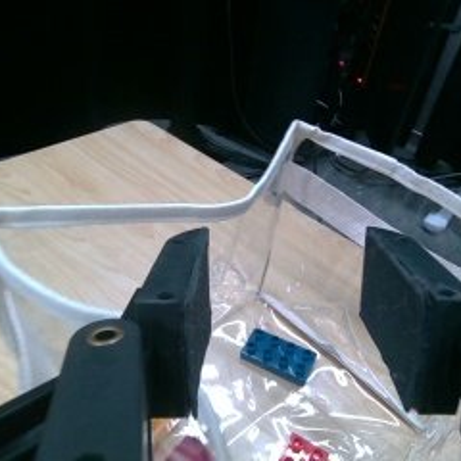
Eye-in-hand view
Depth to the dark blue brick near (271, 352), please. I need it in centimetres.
38 cm
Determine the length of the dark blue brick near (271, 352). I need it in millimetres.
59 mm
